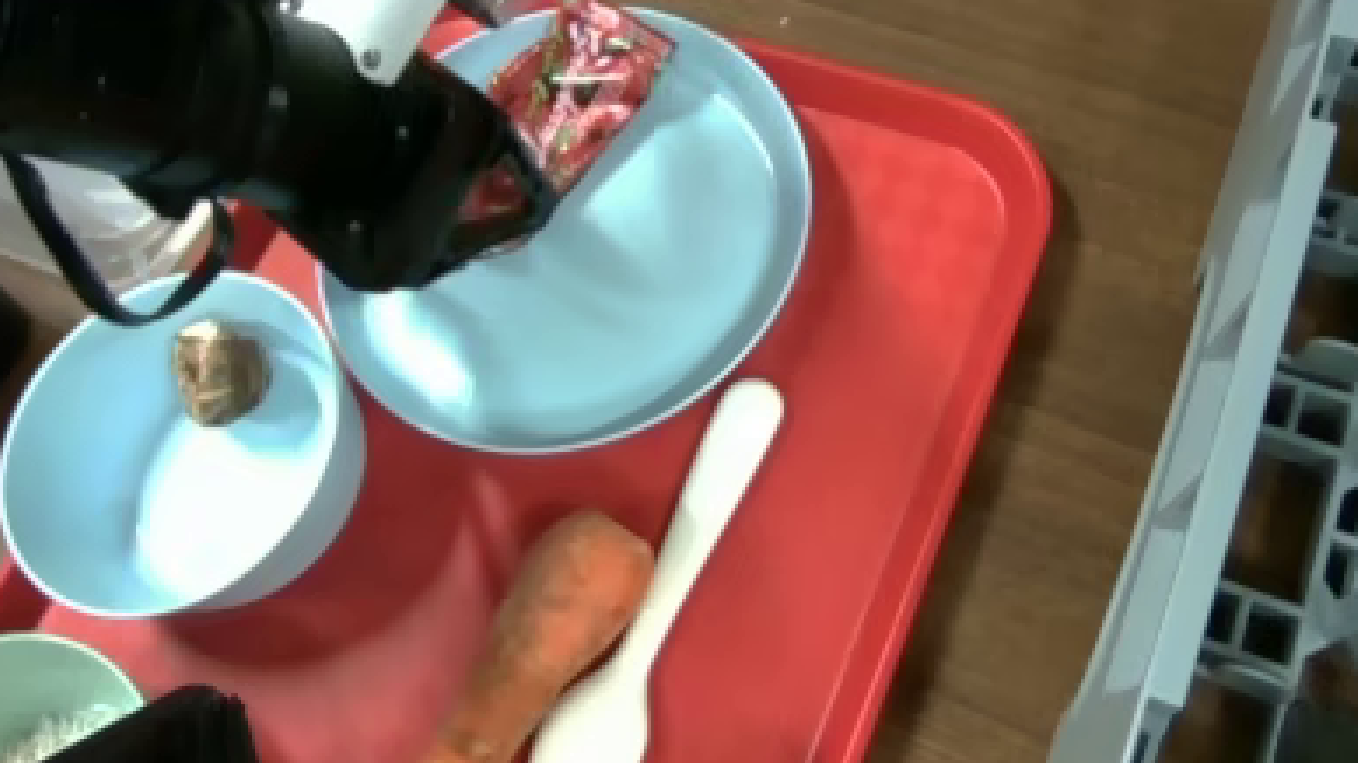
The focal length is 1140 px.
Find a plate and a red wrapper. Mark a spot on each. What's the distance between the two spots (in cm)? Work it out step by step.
Plate: pixel (561, 344), depth ~ 40.9 cm
Red wrapper: pixel (575, 85), depth ~ 39.9 cm
Offset across the image ~ 9.1 cm
Depth offset = 40.9 - 39.9 = 1.0 cm
Total distance = sqrt(offset across the image**2 + depth offset**2) = sqrt(9.1**2 + 1.0**2) = 9.2 cm
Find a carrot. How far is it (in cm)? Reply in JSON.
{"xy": [582, 579], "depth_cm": 33.9}
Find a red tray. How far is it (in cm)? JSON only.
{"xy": [341, 659], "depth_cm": 37.7}
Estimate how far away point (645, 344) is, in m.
0.404
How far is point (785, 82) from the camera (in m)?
0.441
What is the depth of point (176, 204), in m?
0.297
